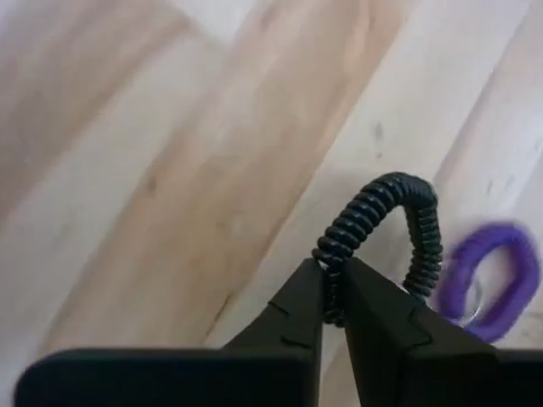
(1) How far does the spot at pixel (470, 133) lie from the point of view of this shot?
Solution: 13.5 cm
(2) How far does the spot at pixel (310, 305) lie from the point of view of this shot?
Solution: 7.3 cm
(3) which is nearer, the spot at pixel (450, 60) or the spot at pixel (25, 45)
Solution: the spot at pixel (25, 45)
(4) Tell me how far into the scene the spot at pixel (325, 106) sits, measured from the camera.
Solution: 11.5 cm
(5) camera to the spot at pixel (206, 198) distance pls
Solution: 10.8 cm
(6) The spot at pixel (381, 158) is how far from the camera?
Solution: 12.4 cm
